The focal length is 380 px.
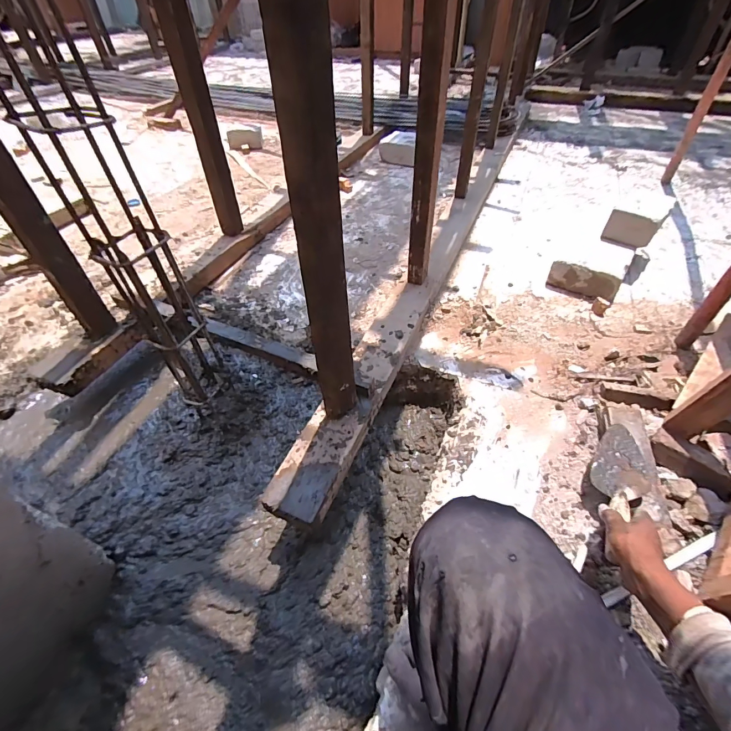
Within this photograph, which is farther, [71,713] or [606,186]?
[606,186]

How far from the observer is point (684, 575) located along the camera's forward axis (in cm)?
61.2

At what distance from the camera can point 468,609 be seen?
0.847ft

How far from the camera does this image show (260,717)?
635mm

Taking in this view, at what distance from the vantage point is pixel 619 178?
5.774ft

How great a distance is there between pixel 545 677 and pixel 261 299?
114.0cm

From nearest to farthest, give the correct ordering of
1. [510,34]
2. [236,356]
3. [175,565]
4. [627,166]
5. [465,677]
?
[465,677], [175,565], [236,356], [510,34], [627,166]

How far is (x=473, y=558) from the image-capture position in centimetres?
26.4

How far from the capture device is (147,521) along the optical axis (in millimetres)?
848

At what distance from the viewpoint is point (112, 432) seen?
0.950 m

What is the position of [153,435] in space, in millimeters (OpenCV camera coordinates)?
(-533, 175, 954)

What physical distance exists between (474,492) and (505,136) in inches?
75.44

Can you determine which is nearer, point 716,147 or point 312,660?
point 312,660

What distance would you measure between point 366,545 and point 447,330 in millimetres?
604

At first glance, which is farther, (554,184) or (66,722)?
(554,184)

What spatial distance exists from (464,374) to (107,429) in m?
0.916

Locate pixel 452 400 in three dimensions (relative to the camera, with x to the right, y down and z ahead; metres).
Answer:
(0.225, 0.090, 0.987)

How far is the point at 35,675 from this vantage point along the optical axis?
2.243 feet

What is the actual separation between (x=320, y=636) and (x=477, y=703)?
536 mm

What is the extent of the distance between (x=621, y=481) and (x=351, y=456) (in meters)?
0.505

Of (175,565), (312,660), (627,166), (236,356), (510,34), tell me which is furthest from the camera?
(627,166)

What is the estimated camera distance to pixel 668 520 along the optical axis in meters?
0.669

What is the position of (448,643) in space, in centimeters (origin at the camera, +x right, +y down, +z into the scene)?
(6.1, 20.4, 27.8)
